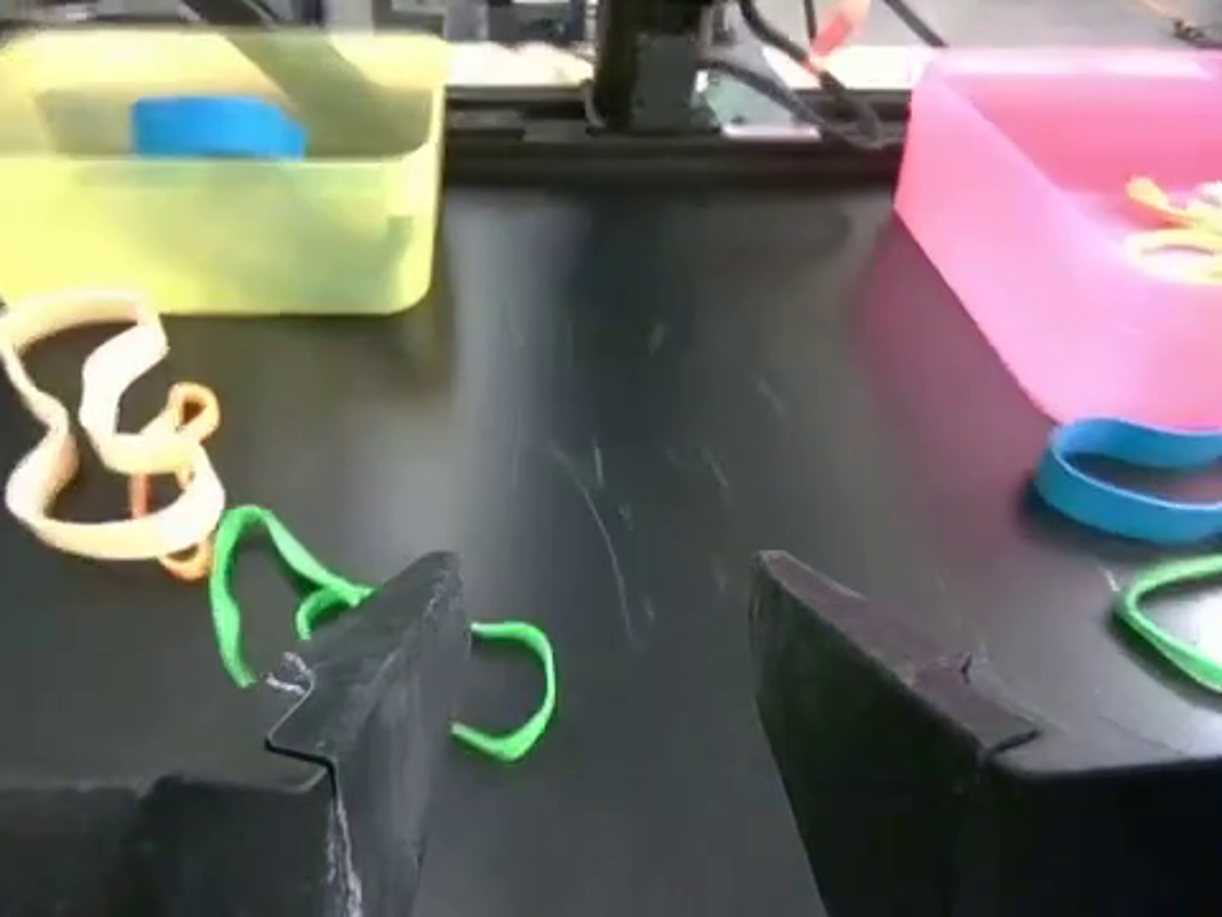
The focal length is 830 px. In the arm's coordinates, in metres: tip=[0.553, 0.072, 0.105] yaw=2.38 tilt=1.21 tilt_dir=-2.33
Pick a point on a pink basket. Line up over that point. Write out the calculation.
Pink basket: pixel (1136, 345)
Spot straight below the gripper: (583, 895)
Gap right in the picture ≈ 0.175 m
Gap up in the picture ≈ 0.144 m
Picture right, in the arm's axes = (cos(yaw), sin(yaw)) = (cos(2.38), sin(2.38)) = (-0.724, 0.690)
Picture up, in the arm's axes = (-sin(yaw), cos(yaw)) = (-0.690, -0.724)
Move = gap right × picture right + gap up × picture up = 0.175 × (-0.724, 0.690) + 0.144 × (-0.690, -0.724) = (-0.226, 0.016) m
New position = tip + move = (0.553, 0.072) + (-0.226, 0.016) = (0.327, 0.088) m
Distance to move = √((-0.226)² + 0.016²) = 0.227 m
Lined up already (within 0.02 m)? 0.227 ≥ 0.02, so no
